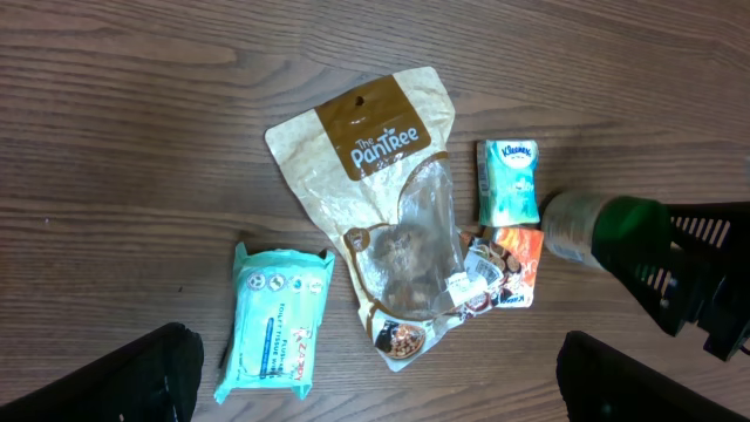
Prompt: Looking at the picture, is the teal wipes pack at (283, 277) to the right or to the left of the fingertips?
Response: left

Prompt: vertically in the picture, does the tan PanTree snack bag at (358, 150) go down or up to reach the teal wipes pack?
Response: down

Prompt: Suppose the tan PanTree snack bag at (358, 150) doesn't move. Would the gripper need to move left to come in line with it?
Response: yes

